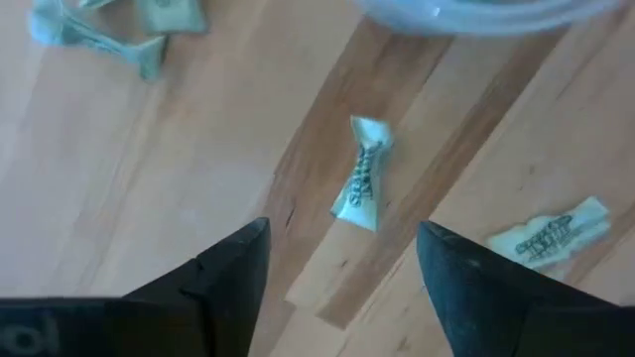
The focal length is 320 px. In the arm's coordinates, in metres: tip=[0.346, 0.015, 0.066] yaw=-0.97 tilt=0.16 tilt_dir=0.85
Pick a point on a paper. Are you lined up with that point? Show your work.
Paper: pixel (355, 206)
Where the gripper would land: (343, 192)
Gap right in the picture ≈ 0.007 m
Gap up in the picture ≈ -0.008 m
Picture right, in the arm's axes = (cos(yaw), sin(yaw)) = (cos(-0.97), sin(-0.97)) = (0.565, -0.825)
Picture up, in the arm's axes = (-sin(yaw), cos(yaw)) = (0.825, 0.565)
Move = gap right × picture right + gap up × picture up = 0.007 × (0.565, -0.825) + (-0.008) × (0.825, 0.565) = (-0.003, -0.010) m
Target = tip + move = (0.346, 0.015) + (-0.003, -0.010) = (0.343, 0.005) m
Distance to move = √((-0.003)² + (-0.010)²) = 0.010 m
Lined up (within 0.02 m)? 0.010 < 0.02, so yes
